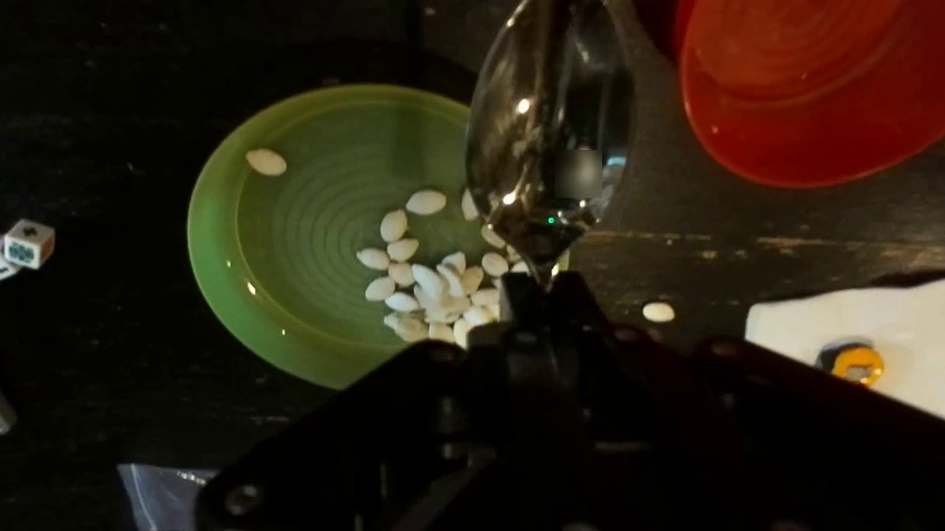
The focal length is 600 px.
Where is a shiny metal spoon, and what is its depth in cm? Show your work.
Position in the image: (551, 107)
Opposite edges: (468, 122), (628, 140)
Size in pixels = sqrt((628 - 468)^2 + (140 - 122)^2) = 161 px
Physical size: about 4.1 cm
Depth = focal length * physical size / size in pixels = 600 * 4.1 / 161 = 15.3 cm
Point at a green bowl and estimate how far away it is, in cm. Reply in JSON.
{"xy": [217, 270], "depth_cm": 30.3}
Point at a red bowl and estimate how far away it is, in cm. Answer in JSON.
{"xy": [799, 67], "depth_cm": 25.3}
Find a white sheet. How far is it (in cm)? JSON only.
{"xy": [872, 314], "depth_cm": 33.5}
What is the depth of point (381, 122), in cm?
26.8
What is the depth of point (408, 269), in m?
0.311
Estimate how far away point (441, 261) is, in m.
0.312
